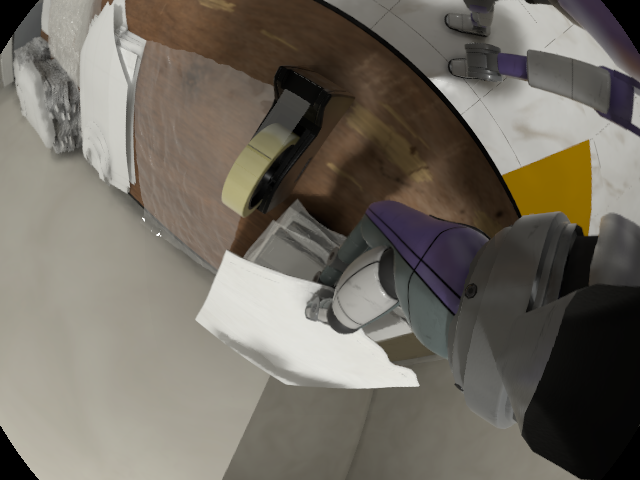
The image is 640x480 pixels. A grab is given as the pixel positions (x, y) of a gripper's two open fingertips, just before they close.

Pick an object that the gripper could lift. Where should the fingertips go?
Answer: [[238, 119], [289, 194]]

